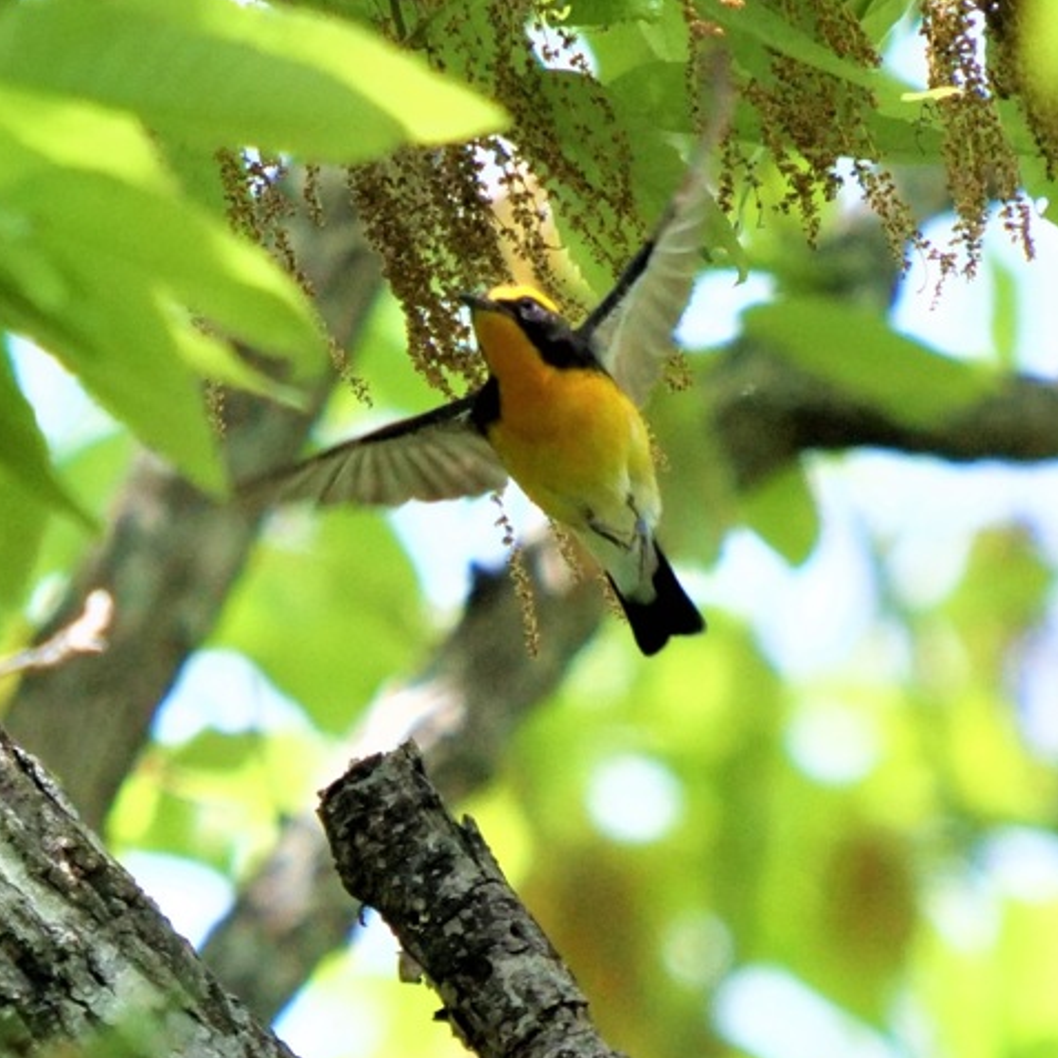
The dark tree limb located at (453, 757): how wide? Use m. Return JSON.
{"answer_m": 0.04}
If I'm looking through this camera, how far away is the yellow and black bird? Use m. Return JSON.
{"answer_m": 1.22}
